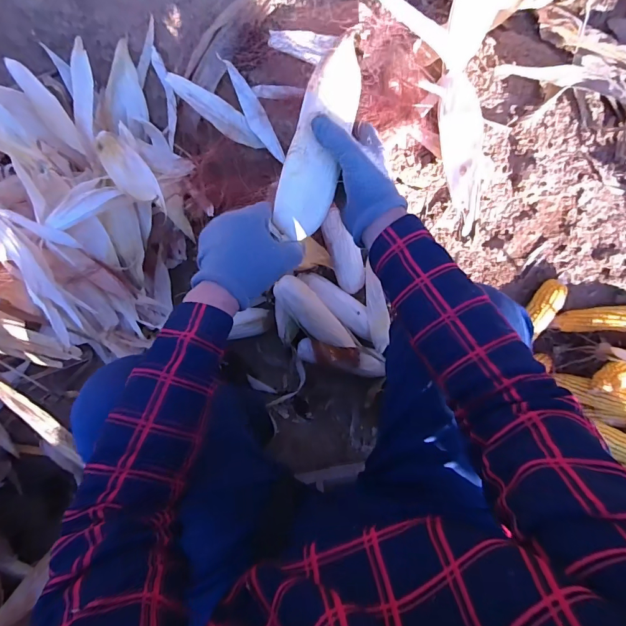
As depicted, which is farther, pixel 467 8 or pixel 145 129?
pixel 145 129

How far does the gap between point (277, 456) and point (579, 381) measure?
23.70 inches

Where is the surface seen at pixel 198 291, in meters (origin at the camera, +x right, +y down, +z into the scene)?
(-0.107, -0.020, 0.358)

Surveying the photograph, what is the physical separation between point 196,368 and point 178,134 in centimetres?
50.1

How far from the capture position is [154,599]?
23.2 cm

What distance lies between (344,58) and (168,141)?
412 millimetres

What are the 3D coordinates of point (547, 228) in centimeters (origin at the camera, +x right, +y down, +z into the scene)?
(42.0, -15.1, 69.0)

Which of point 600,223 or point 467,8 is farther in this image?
point 600,223

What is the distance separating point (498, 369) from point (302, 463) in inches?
22.16

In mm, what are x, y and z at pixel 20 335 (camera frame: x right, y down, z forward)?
(-402, 31, 529)

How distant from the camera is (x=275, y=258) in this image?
1.255ft

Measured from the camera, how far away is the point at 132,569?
258mm

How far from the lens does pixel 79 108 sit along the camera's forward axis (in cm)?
62.6

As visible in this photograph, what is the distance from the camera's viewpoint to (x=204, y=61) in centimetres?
60.9

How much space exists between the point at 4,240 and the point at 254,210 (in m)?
0.38

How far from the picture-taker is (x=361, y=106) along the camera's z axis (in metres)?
0.59

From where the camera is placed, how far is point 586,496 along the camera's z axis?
21.4cm

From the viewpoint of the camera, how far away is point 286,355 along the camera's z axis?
77.1 centimetres

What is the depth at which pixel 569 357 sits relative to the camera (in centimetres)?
74.9

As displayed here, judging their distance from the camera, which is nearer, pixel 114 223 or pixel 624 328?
pixel 114 223

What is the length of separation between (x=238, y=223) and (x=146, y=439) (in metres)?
0.21
